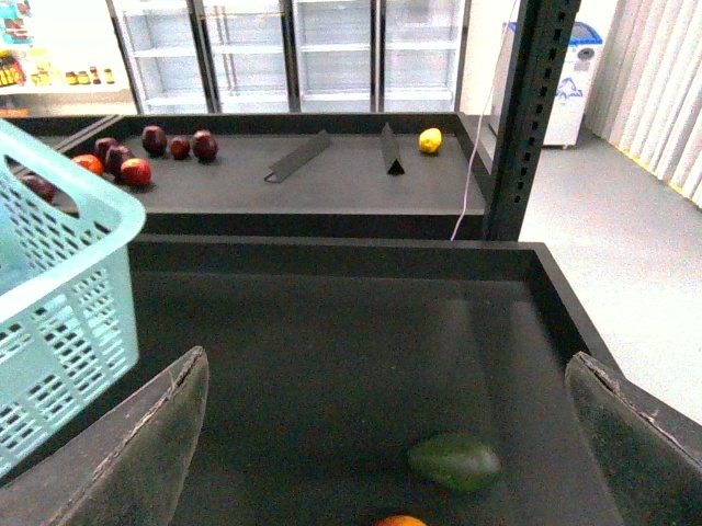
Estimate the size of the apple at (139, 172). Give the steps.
Actual size ≈ 7.1 cm
Opposite edges: (122, 172), (150, 172)
Size in the image = 150 − 122 = 28 px
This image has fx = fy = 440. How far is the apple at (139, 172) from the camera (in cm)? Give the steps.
Distance = focal length × actual size / size in the image = 440 × 7.1 / 28 = 111.6 cm
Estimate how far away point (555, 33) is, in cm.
59.6
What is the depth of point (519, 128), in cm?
68.7
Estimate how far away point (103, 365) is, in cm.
40.4
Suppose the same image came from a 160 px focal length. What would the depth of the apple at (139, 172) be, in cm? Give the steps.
Distance = focal length × actual size / size in the image = 160 × 7.1 / 28 = 40.6 cm
